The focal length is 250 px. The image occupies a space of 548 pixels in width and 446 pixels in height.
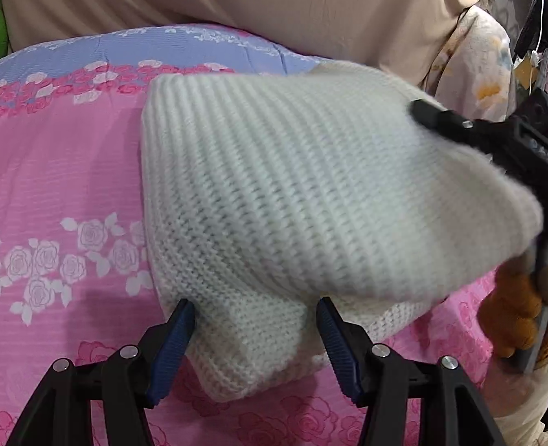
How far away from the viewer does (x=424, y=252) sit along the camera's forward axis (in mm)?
109

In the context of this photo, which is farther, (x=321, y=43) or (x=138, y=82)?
(x=321, y=43)

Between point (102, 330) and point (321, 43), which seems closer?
point (102, 330)

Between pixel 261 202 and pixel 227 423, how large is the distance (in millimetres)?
122

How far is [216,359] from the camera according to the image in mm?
105

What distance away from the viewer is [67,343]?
3.77 inches

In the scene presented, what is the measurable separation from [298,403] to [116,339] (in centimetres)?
11.7

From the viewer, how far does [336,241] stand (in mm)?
105

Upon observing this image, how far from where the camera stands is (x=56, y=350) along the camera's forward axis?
3.52 inches

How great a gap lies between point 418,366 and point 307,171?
9.5cm

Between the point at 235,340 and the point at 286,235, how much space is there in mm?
54

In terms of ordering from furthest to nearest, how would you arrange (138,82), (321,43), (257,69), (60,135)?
(321,43)
(257,69)
(138,82)
(60,135)

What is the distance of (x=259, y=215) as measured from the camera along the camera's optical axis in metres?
0.109

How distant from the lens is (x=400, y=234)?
0.365 feet

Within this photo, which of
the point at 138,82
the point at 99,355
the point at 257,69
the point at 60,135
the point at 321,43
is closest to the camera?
the point at 99,355

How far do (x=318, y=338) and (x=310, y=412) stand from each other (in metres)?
0.061

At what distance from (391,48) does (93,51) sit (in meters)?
0.726

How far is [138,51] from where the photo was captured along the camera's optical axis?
0.987 feet

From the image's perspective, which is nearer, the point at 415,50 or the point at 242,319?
the point at 242,319

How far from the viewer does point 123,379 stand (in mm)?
52

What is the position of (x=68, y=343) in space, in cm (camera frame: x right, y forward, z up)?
(-11.8, 9.6, -6.8)

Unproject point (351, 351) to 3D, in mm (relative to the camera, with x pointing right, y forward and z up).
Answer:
(27, 75, -43)

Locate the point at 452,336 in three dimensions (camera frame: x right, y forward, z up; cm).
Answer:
(20.0, 20.3, -11.9)
